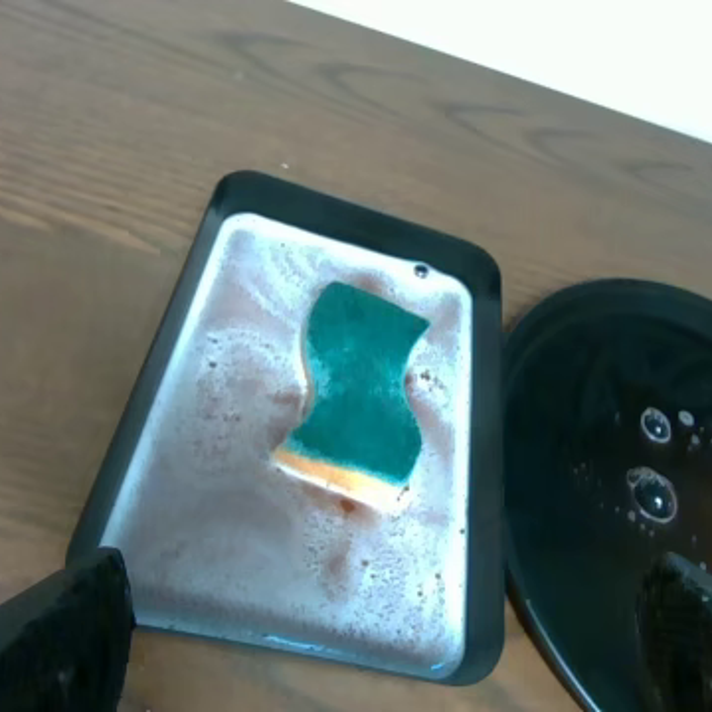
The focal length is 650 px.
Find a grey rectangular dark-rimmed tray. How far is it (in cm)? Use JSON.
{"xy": [175, 517], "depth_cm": 29.7}
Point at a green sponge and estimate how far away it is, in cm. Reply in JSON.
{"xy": [364, 382], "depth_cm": 34.7}
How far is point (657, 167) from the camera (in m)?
0.66
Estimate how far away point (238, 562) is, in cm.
29.5
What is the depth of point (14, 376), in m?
0.32
